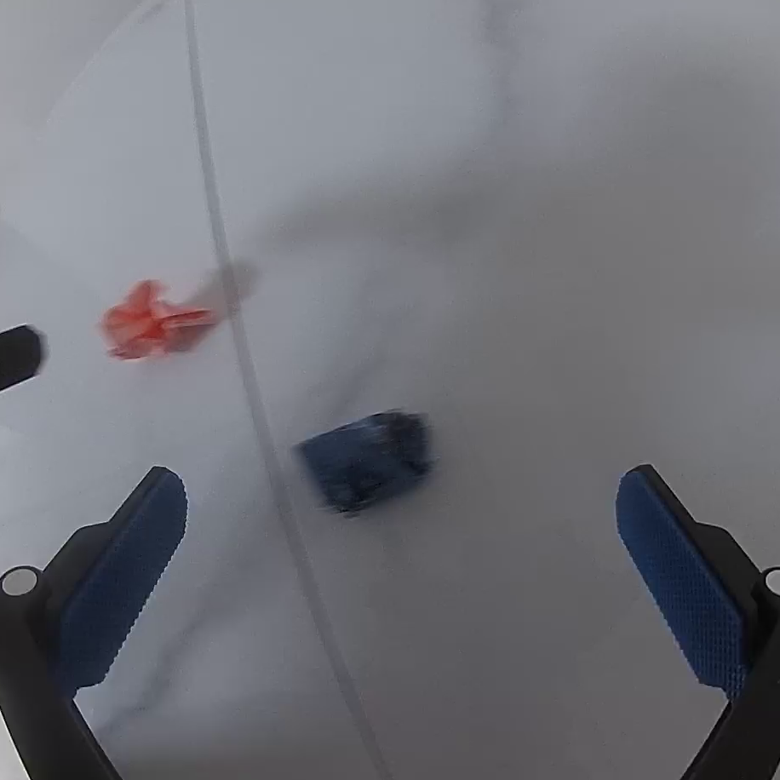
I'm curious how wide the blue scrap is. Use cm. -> 4.8 cm.
